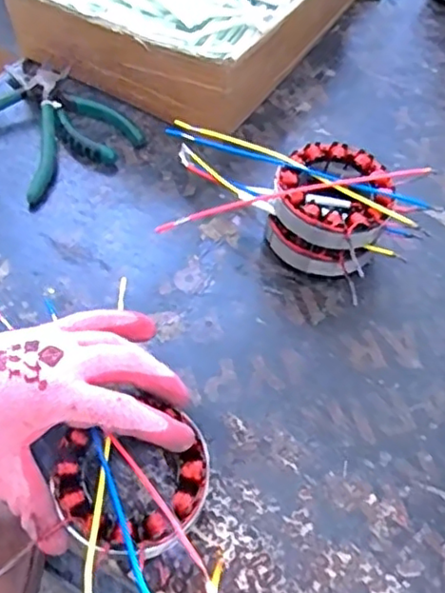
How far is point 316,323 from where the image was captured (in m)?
0.459

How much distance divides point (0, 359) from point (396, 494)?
0.246 metres

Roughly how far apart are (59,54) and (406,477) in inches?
18.12

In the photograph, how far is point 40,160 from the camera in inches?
20.35

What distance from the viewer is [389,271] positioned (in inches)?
19.17

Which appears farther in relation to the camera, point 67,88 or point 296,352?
point 67,88

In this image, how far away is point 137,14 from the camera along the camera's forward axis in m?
0.534

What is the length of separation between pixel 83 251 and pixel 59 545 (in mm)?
214

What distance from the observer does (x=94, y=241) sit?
48.5 centimetres

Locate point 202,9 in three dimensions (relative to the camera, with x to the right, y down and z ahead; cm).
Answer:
(-1.8, -24.8, 52.5)

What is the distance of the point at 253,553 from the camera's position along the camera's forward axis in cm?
36.7

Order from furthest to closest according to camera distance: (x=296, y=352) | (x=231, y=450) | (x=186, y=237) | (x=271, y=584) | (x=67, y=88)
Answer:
(x=67, y=88), (x=186, y=237), (x=296, y=352), (x=231, y=450), (x=271, y=584)

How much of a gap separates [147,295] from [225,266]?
0.212 feet

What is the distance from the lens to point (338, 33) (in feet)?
2.193

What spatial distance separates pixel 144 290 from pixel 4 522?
0.352 metres

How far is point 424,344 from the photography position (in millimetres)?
454

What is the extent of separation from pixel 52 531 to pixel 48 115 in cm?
34.8

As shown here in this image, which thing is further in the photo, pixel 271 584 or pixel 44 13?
pixel 44 13

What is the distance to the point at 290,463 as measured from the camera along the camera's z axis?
1.311 ft

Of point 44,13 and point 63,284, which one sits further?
point 44,13

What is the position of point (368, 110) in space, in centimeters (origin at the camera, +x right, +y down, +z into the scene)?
(14.3, -18.1, 60.2)

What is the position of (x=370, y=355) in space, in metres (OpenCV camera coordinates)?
(0.104, 0.041, 0.445)

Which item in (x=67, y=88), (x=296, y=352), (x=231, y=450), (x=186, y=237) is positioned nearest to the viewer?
(x=231, y=450)
